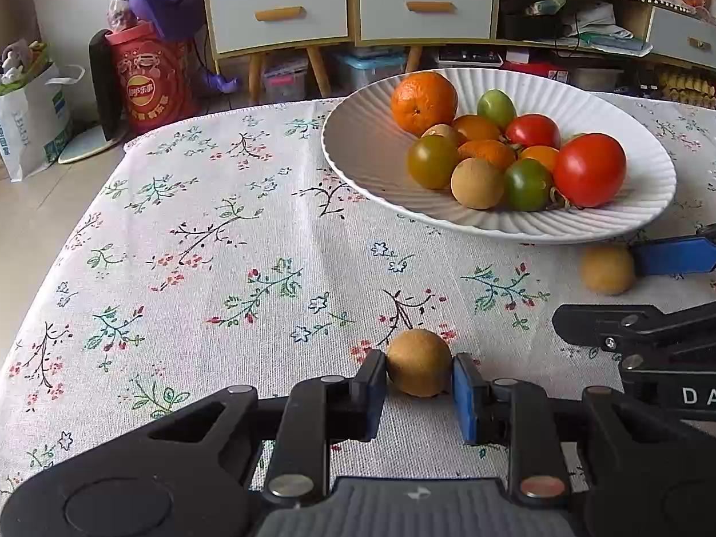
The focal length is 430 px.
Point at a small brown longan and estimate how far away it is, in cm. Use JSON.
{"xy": [418, 370], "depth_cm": 14.1}
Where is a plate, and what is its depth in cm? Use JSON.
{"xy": [362, 153], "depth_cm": 23.3}
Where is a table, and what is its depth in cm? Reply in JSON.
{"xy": [202, 238], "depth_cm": 22.5}
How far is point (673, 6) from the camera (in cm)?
99.8
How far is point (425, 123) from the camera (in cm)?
25.0
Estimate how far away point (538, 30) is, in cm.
104.3
